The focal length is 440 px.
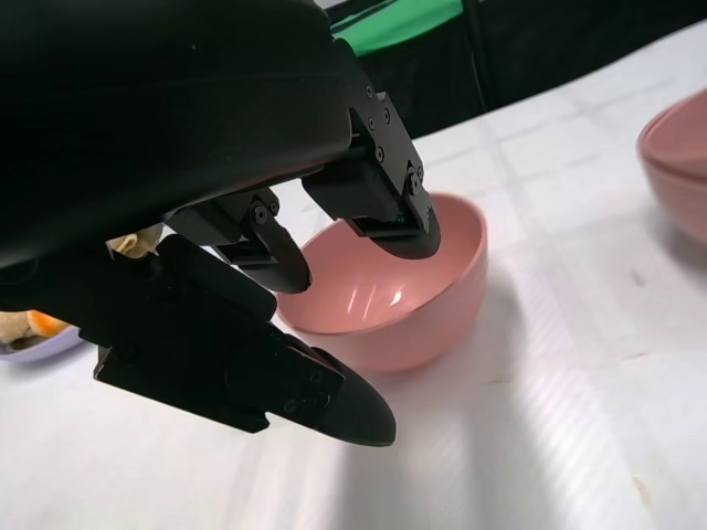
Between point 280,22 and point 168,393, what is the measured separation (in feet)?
0.251

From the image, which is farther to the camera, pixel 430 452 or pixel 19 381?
pixel 19 381

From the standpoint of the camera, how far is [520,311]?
23.2cm

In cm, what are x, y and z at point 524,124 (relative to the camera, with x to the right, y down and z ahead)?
(15.5, -13.3, 41.0)

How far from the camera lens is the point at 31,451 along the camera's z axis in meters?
0.310

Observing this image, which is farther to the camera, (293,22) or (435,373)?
(435,373)

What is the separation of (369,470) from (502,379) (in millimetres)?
73

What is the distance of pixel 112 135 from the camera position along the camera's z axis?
0.199ft

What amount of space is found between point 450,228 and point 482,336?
0.203 ft

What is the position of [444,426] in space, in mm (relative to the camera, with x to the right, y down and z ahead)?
(38, 73, 196)

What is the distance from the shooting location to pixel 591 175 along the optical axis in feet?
1.002

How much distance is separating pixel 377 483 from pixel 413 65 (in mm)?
645

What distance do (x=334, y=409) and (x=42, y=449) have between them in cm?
30.8

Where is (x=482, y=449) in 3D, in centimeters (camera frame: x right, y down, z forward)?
(5.1, 7.7, 18.1)

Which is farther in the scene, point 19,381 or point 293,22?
point 19,381

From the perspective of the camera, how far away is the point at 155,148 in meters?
0.065

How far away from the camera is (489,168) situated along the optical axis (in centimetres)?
36.8

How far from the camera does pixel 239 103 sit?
7.4 cm

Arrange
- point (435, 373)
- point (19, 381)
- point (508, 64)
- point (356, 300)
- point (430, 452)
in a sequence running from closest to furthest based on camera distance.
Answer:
point (430, 452) < point (435, 373) < point (356, 300) < point (19, 381) < point (508, 64)

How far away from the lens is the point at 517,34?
0.648m

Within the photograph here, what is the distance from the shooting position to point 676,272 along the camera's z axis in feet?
0.697

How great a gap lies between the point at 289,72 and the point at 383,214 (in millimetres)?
57

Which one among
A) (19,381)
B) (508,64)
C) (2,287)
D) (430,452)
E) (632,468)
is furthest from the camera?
(508,64)
